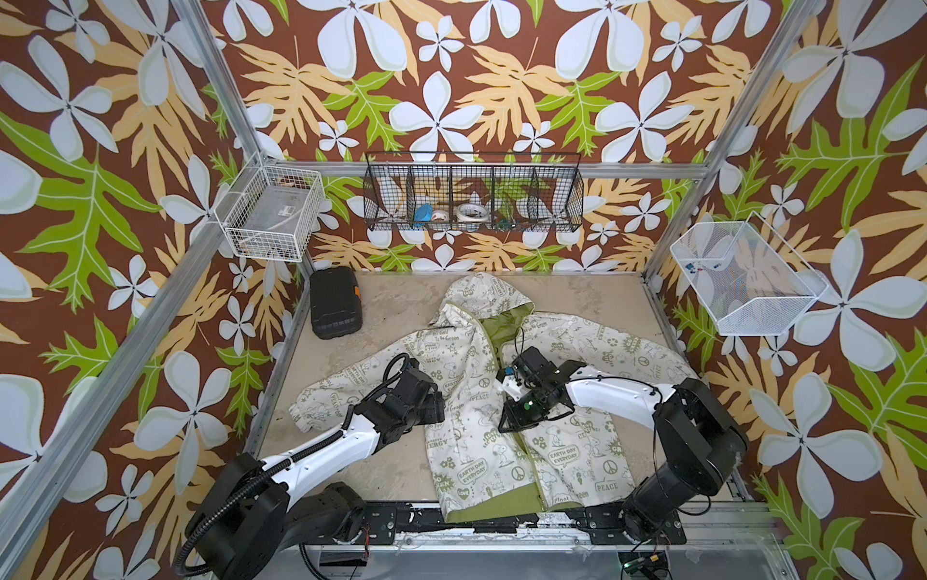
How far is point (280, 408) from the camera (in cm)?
92.5
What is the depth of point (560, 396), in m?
0.67
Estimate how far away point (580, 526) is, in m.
0.76
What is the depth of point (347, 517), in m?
0.64
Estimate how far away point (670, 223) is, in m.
1.11
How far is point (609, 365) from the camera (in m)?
1.00
